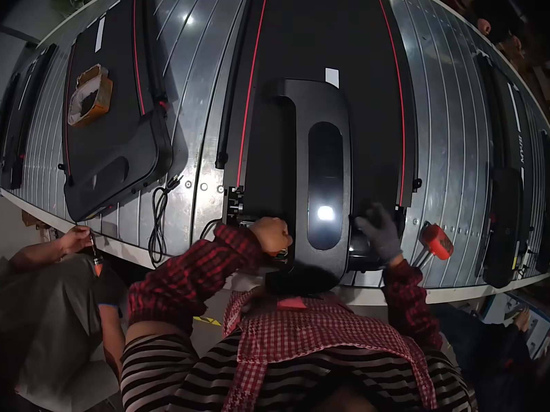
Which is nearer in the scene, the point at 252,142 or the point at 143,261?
the point at 252,142

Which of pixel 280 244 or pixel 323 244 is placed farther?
pixel 323 244

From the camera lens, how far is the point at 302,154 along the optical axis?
422 mm

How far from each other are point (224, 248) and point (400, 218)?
44.2 cm

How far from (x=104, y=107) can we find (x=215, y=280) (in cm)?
60.8

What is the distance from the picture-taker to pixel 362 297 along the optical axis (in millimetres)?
585

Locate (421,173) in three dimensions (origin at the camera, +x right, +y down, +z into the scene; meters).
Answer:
(0.466, -0.106, 0.546)

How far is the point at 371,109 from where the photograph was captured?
0.45m

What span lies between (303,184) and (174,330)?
34.9cm

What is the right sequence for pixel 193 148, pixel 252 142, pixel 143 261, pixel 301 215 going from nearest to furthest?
1. pixel 301 215
2. pixel 252 142
3. pixel 193 148
4. pixel 143 261

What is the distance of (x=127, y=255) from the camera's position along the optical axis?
608mm

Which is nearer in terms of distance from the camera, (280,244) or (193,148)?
(280,244)

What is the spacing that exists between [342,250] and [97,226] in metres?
0.83

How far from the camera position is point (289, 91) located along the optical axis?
43.1 cm

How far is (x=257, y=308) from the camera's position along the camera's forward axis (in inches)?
17.23

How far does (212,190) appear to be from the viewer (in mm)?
571

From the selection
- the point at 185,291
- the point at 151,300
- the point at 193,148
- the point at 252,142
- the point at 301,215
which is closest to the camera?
the point at 151,300

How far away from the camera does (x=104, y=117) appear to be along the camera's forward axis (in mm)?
470

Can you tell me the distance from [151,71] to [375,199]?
2.374ft

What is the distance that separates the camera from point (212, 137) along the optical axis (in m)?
0.56

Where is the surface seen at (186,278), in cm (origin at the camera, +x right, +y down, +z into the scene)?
(-13.1, 10.8, 28.0)

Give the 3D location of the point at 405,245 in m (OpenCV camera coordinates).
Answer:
(0.420, 0.123, 0.577)

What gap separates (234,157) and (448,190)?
0.69 metres
